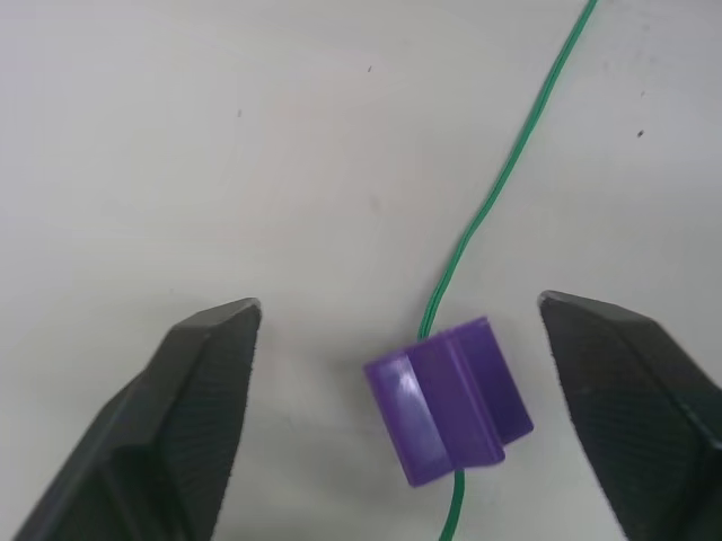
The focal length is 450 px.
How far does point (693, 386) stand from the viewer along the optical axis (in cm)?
6.2

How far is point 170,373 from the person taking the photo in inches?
2.58

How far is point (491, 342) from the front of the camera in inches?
4.19

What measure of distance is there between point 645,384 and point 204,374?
67 millimetres

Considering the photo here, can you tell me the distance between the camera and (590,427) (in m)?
0.082

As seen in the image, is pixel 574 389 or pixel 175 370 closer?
pixel 175 370

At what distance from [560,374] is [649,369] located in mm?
32

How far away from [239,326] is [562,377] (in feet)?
0.226

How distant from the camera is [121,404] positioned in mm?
62

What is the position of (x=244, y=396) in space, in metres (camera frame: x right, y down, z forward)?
(-0.024, 0.026, 0.091)

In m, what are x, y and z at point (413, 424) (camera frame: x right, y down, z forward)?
(0.012, 0.036, 0.103)

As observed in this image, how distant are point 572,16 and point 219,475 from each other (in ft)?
0.593

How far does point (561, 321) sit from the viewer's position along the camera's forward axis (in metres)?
0.094

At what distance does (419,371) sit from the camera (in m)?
0.105

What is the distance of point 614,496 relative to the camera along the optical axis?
7.6 cm

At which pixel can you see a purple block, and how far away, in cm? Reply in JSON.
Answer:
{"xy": [451, 399], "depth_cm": 9.9}
